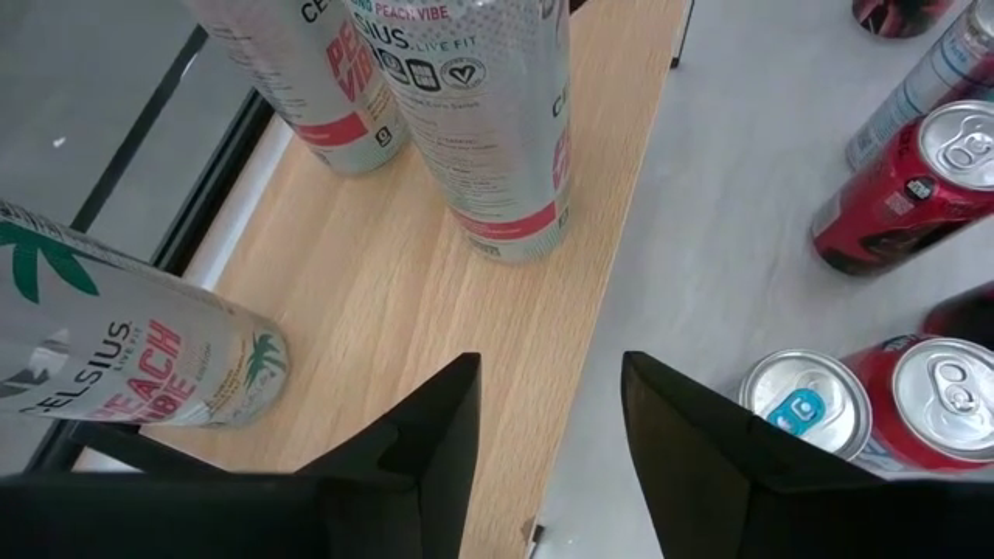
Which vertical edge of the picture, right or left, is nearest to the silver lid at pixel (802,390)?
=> Right
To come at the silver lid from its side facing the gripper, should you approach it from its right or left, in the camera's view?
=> Left
